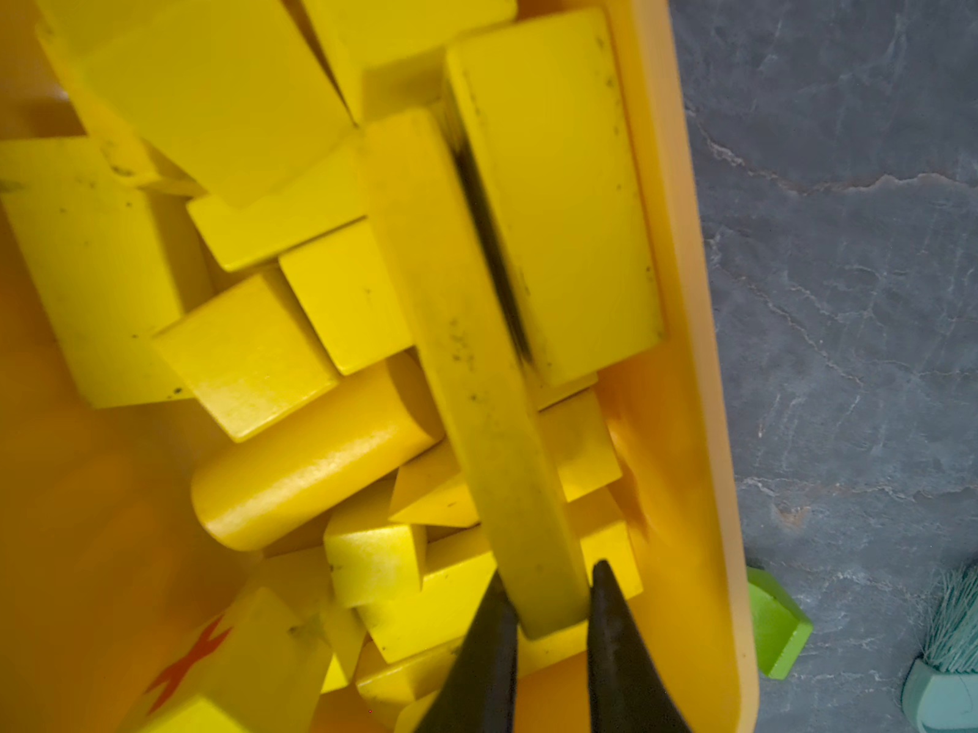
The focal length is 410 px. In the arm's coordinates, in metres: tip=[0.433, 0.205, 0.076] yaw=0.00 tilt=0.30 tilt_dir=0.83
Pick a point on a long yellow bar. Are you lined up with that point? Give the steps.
Long yellow bar: pixel (464, 357)
Going straight down, the gripper lands at: (514, 459)
Offset right in the image ≈ -0.017 m
Offset up in the image ≈ 0.056 m
Image right, in the arm's axes = (cos(yaw), sin(yaw)) = (cos(0.00), sin(0.00)) = (1.000, 0.000)
Image up, in the arm's axes = (-sin(yaw), cos(yaw)) = (0.000, 1.000)
Move = offset right × image right + offset up × image up = -0.017 × (1.000, 0.000) + 0.056 × (0.000, 1.000) = (-0.017, 0.056) m
Goal = tip + move = (0.433, 0.205) + (-0.017, 0.056) = (0.416, 0.261) m
Length of the move = √((-0.017)² + 0.056²) = 0.059 m
Lined up (within 0.02 m)? 0.059 ≥ 0.02, so no
